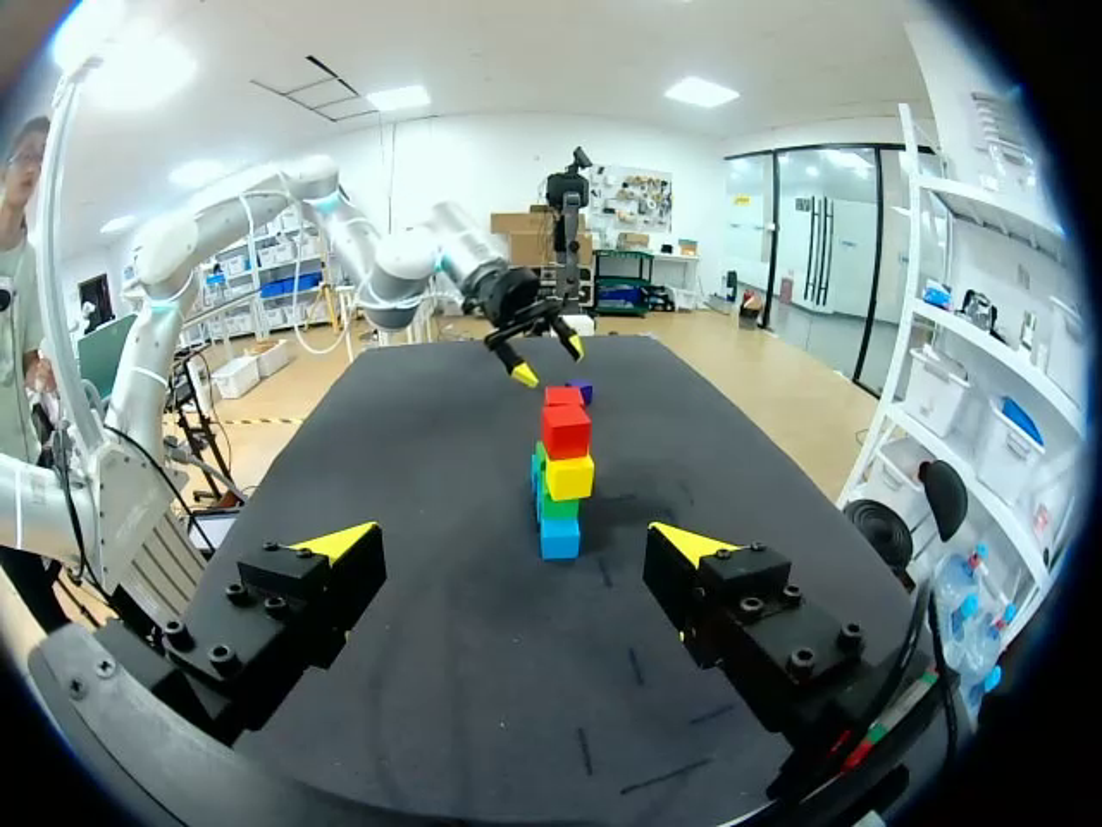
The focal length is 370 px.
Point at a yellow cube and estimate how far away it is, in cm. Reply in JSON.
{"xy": [569, 478], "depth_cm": 26.2}
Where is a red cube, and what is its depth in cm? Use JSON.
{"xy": [569, 429], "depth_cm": 25.6}
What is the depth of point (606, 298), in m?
4.065
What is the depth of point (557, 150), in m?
3.604
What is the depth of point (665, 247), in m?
4.239
